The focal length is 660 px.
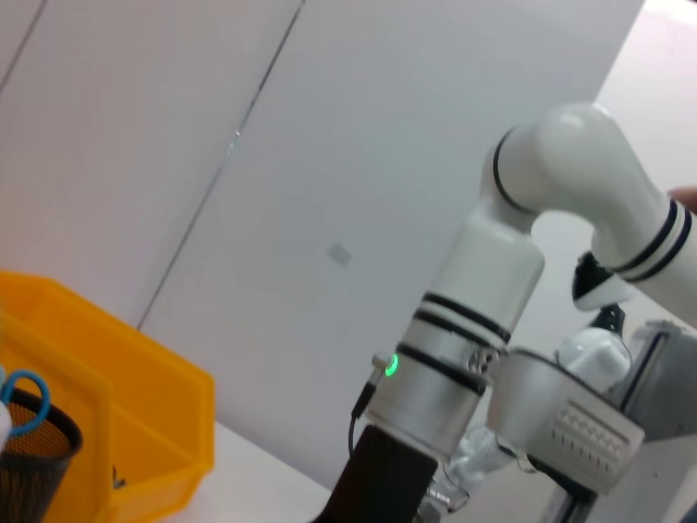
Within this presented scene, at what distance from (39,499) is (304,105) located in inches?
25.90

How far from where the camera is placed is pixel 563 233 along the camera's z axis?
2.575 metres

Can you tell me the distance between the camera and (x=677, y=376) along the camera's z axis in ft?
6.207

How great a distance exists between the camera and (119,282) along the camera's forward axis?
0.803 metres

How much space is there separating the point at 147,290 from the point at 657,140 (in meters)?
2.374

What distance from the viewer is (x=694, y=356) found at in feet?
6.218

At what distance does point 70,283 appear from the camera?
70.8 centimetres

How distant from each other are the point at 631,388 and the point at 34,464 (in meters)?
1.921

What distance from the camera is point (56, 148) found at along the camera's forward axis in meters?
0.593

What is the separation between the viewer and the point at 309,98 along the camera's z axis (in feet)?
2.916

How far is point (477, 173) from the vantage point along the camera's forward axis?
848 millimetres

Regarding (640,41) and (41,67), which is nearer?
(41,67)

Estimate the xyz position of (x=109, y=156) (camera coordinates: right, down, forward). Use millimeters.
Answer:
(-231, -108, 667)

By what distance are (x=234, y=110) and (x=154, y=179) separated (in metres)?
0.164

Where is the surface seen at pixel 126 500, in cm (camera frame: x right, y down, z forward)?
(-13.3, 14.6, 41.5)

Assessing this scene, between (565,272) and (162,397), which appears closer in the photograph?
(162,397)

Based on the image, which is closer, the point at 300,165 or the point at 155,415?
the point at 155,415

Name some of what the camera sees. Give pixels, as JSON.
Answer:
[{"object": "pen holder", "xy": [34, 453]}, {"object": "bin", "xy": [120, 402]}]
